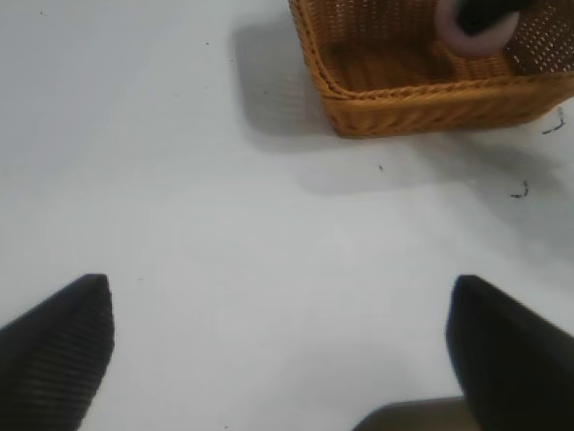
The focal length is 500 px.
**Question:** Is pixel 191,96 out past 15 inches from the camera? Reply YES or NO.
**Answer:** YES

**Question:** i need the depth for pixel 410,228
Use inches.
**Answer:** 15.3

**Question:** Between pixel 128,122 and pixel 466,138, how far is it, in inches?
**Answer:** 11.9

**Question:** Tell me the distance between the camera and pixel 82,234. Use inches.
**Answer:** 15.0

**Question:** Range to pixel 145,327, in inches?
**Answer:** 13.4

**Question:** Please give distance of pixel 82,234 from pixel 249,201. Use inches.
**Answer:** 5.1

**Question:** how far between pixel 191,96 and pixel 410,228
Use inches.
**Answer:** 9.2

**Question:** what depth is pixel 128,122 at
Use inches.
**Answer:** 17.5

